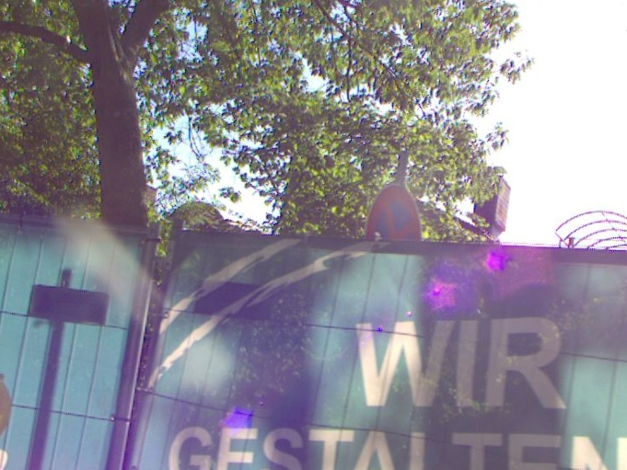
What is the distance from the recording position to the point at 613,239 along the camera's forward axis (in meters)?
26.5

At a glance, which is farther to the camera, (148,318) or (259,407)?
(148,318)

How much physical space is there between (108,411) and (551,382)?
145 cm

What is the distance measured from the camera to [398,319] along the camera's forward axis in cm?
249

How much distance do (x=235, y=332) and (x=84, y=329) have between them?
59cm

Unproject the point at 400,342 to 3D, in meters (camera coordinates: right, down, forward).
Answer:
(0.23, 0.28, 2.43)

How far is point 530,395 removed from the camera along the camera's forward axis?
2247 millimetres

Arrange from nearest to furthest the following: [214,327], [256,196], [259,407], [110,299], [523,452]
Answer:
[523,452], [259,407], [214,327], [110,299], [256,196]

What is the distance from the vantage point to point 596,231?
25824 mm

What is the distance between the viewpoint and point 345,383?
2.50 metres

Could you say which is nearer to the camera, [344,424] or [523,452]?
[523,452]

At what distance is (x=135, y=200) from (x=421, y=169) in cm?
279

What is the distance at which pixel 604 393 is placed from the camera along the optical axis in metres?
2.17

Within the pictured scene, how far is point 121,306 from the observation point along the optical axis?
9.80 feet

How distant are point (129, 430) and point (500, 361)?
4.13 feet

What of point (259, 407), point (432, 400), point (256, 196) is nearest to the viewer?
point (432, 400)

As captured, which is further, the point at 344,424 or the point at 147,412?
the point at 147,412

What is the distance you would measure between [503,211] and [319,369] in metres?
23.0

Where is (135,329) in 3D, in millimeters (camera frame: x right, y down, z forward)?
(-580, 298, 2962)

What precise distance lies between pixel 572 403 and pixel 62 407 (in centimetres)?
167

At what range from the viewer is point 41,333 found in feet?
10.0

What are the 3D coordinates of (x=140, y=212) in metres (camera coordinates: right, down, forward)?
(-1.56, -0.18, 8.32)

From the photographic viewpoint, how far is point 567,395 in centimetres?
220
